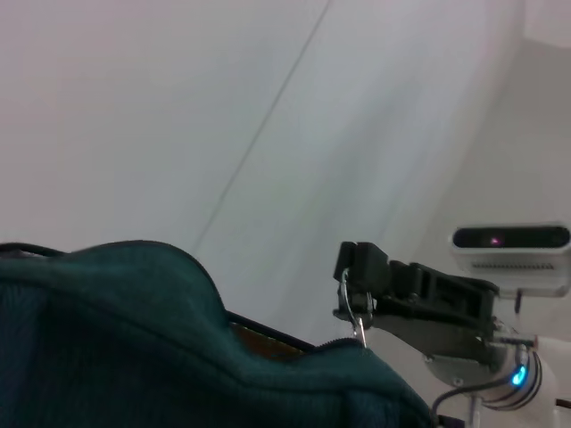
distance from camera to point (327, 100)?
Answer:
0.69m
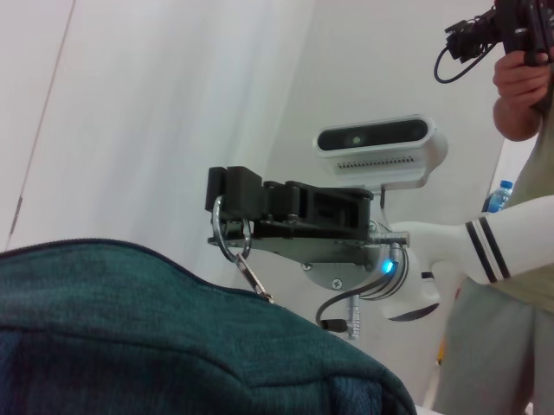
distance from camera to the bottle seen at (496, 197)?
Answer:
1.46m
